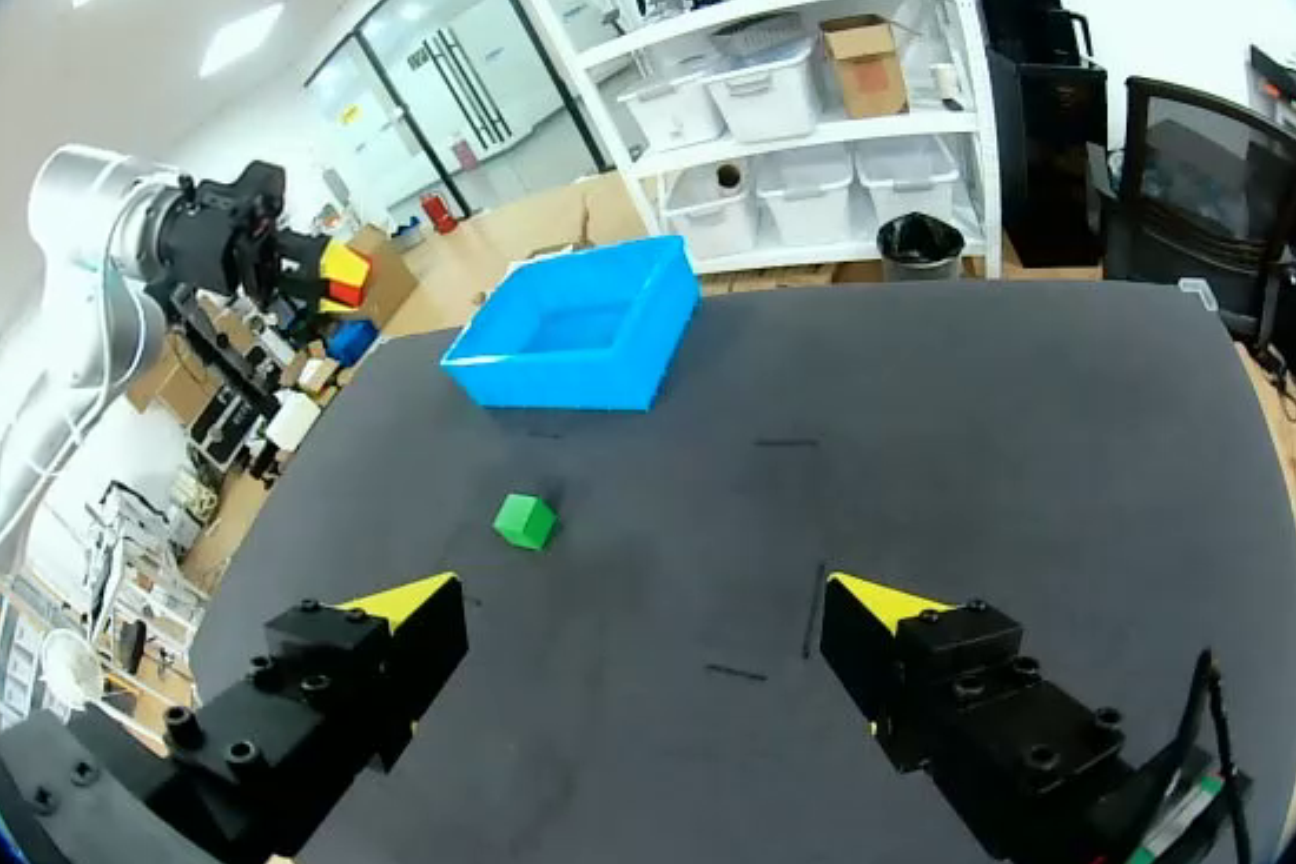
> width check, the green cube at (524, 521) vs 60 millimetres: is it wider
No.
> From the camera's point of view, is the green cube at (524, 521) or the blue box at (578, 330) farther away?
The blue box.
